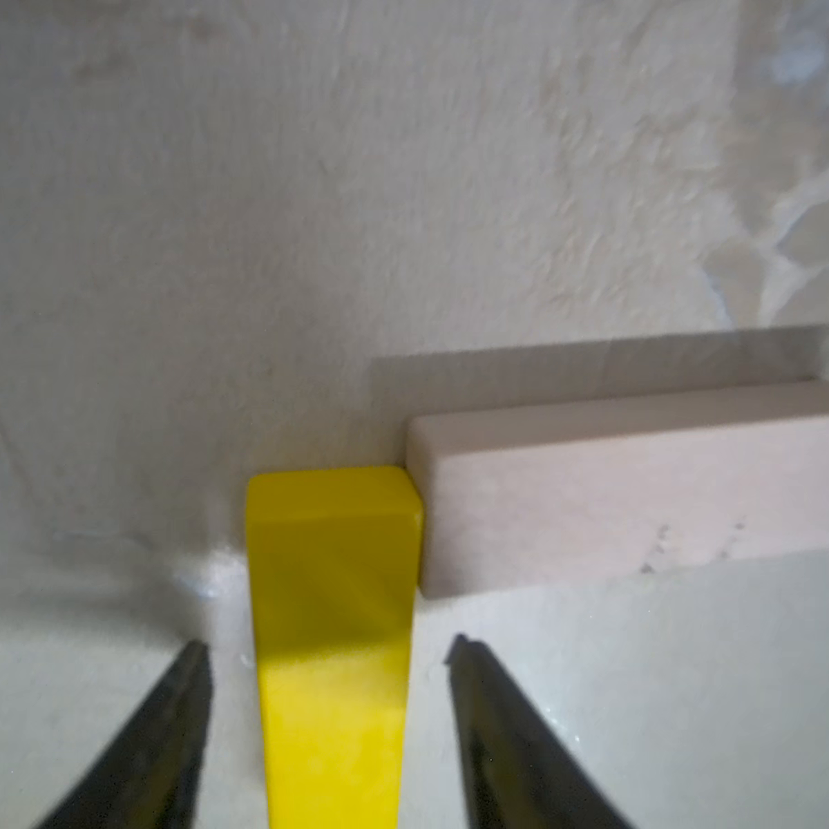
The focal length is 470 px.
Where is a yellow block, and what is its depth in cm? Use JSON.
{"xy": [336, 522], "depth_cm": 7.6}
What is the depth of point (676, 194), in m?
0.081
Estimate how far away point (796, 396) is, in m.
0.092
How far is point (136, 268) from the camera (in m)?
0.074
